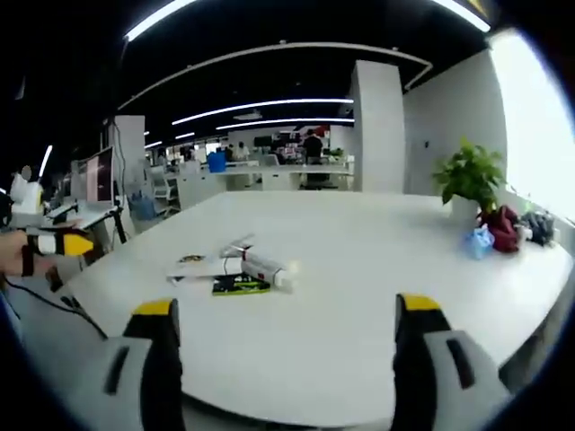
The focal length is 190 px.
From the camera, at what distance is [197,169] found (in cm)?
302.5

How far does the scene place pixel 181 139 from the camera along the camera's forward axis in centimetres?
515.0

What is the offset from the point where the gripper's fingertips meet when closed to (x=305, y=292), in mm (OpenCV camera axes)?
(25, 92, 206)

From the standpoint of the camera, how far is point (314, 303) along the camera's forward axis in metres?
0.301

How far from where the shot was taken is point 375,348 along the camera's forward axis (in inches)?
7.57

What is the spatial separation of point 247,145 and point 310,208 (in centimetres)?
548.7

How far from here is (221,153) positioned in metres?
2.904

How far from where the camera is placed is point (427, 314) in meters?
0.064

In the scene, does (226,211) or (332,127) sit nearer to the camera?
(226,211)

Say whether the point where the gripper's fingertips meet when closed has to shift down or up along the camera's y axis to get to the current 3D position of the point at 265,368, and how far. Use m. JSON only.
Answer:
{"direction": "down", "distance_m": 0.145}

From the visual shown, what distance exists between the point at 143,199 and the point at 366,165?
401.4 cm

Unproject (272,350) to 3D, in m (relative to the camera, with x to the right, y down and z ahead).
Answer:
(-0.018, 0.190, 0.211)

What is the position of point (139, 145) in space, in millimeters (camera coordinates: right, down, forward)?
(-3664, -1724, 3433)

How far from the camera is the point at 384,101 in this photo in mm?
2094

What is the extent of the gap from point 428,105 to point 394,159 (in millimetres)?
1248

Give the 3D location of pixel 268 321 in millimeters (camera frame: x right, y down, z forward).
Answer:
(-28, 172, 268)

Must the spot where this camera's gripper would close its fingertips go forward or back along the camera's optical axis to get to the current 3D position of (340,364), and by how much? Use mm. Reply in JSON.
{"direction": "forward", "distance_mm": 53}

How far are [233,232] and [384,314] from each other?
0.516 meters

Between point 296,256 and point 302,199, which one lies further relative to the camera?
point 302,199

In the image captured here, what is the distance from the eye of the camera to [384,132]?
227.2 cm

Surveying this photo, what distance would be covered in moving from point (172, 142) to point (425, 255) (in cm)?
671.6

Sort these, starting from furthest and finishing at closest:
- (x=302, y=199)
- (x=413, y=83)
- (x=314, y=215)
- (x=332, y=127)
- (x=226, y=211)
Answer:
(x=332, y=127) > (x=413, y=83) > (x=302, y=199) > (x=226, y=211) > (x=314, y=215)

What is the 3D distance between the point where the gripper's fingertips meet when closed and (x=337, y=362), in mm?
161

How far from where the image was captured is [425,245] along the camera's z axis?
445 millimetres

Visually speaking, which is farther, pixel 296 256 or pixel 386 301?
pixel 296 256

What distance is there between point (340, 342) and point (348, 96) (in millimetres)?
5318

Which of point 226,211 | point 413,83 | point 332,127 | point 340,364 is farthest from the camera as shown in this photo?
point 332,127
